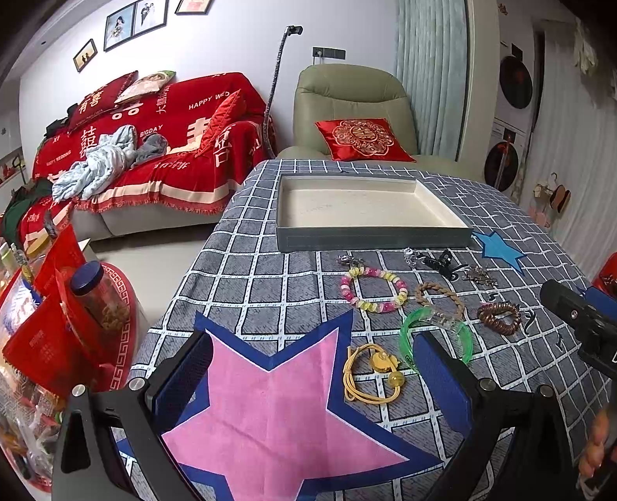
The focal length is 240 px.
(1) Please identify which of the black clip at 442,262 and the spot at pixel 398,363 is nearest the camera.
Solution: the spot at pixel 398,363
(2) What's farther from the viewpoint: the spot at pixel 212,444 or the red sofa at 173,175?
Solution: the red sofa at 173,175
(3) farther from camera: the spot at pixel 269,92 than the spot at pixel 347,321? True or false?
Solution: true
